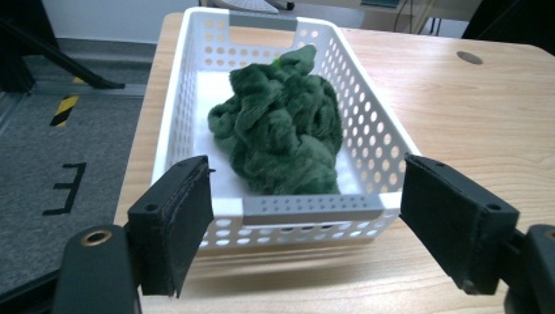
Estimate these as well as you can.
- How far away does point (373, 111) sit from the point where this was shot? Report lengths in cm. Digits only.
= 24.5
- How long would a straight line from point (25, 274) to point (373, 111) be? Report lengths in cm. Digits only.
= 92.2
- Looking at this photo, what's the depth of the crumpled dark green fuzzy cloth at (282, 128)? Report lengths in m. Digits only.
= 0.191
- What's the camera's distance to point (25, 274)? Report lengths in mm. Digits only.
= 713
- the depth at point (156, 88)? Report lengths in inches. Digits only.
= 12.8
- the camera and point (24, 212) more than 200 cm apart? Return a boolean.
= false
